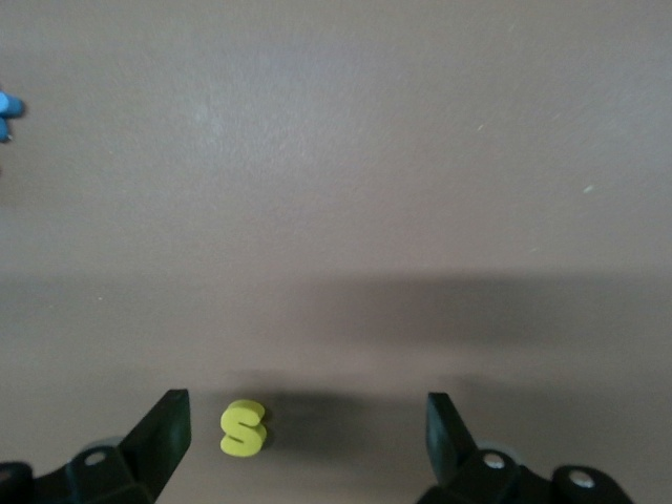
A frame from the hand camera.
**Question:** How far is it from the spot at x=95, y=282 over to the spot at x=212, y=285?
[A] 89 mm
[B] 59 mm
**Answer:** B

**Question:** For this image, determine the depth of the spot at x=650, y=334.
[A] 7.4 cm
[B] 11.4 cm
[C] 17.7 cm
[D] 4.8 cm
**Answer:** C

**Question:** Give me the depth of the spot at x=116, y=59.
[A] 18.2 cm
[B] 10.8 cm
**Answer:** A

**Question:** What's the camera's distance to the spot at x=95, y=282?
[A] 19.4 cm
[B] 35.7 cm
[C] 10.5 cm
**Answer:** A

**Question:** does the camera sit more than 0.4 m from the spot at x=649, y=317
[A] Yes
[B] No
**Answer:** B

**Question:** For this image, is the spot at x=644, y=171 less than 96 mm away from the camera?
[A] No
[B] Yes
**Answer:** A

